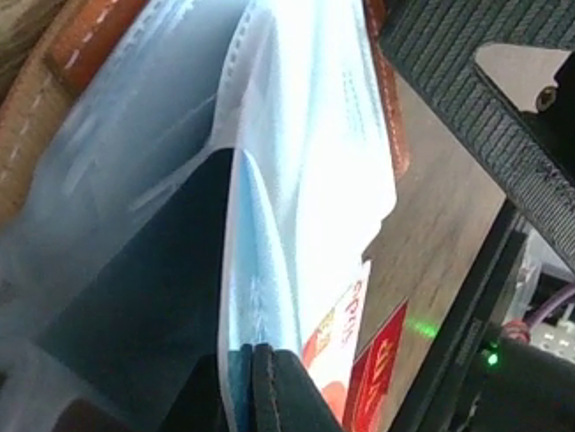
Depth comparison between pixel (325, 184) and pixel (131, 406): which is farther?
Pixel (325, 184)
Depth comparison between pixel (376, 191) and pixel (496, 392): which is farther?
Pixel (496, 392)
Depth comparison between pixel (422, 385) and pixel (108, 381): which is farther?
Pixel (422, 385)
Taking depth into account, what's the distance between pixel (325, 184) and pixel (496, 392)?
30.3 centimeters
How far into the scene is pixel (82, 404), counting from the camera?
8.5 centimeters
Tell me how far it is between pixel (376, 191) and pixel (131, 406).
7.7 centimeters
